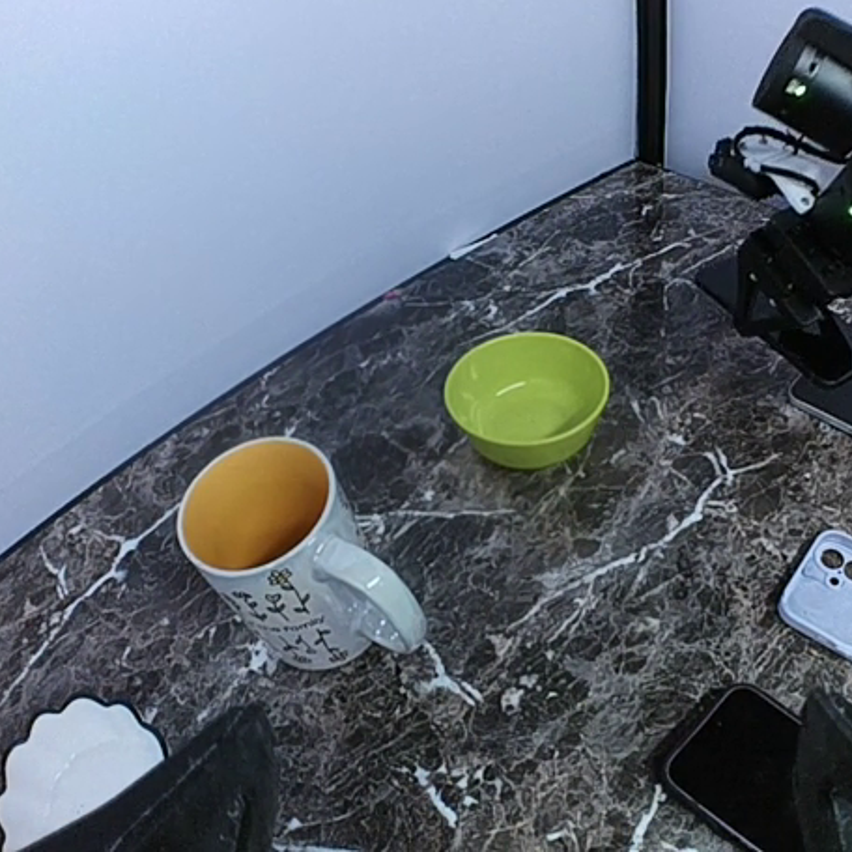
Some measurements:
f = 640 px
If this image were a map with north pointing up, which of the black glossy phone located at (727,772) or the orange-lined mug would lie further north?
The orange-lined mug.
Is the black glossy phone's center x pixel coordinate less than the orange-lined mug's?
No.
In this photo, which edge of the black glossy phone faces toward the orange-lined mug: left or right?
Left.
